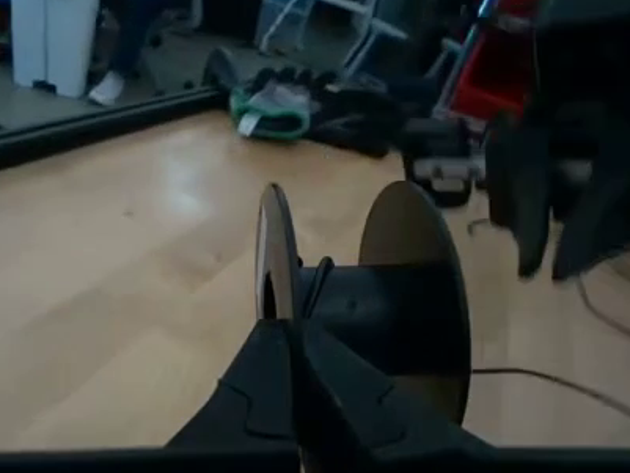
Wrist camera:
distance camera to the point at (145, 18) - 266 centimeters
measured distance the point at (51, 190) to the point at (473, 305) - 30 centimeters
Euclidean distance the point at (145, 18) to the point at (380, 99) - 244 centimeters
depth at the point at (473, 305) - 37 centimeters
